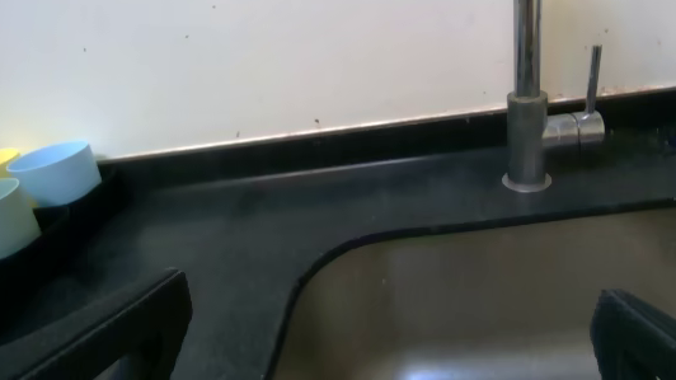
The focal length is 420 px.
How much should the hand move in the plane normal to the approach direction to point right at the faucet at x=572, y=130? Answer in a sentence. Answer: To center the faucet at x=572, y=130 on the tool axis, the gripper moves 16.7 centimetres right and 9.0 centimetres down.
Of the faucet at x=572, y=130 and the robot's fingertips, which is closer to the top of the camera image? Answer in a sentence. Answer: The faucet at x=572, y=130 is nearer the top of the camera image than the robot's fingertips.
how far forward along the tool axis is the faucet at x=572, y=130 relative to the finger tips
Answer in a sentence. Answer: Counting only the direction the gripper points, the faucet at x=572, y=130 is ahead of the jaw tips by 29.2 centimetres.
